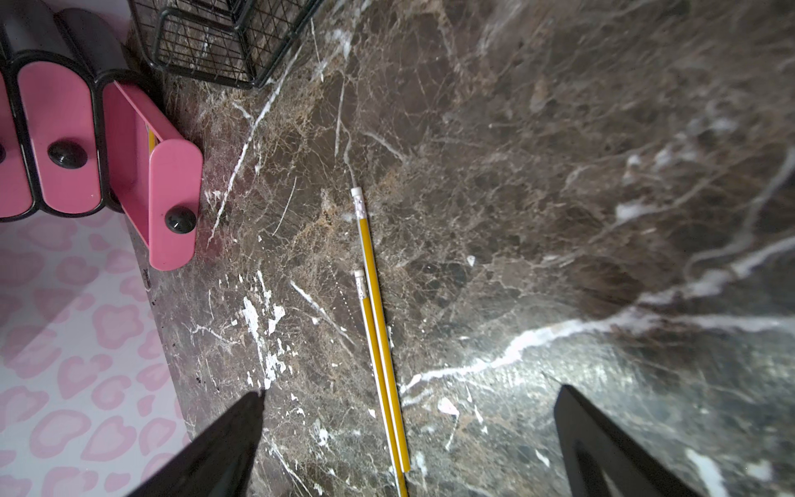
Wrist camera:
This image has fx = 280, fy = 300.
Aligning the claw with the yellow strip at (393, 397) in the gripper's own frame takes 1 cm to the left and 9 cm down.
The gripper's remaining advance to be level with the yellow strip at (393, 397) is 7 cm.
